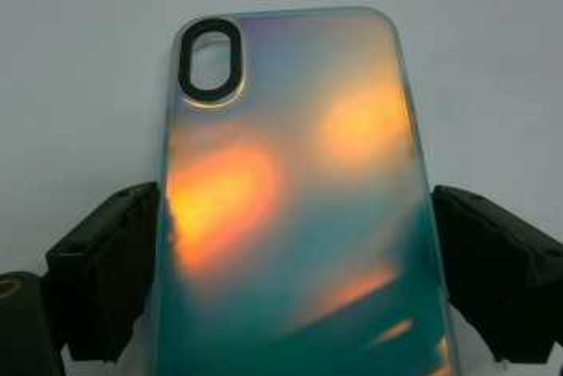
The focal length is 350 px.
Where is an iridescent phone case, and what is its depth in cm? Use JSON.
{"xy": [299, 209], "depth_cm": 8.4}
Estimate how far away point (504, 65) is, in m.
0.120
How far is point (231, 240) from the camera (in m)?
0.083
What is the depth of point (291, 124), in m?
0.089
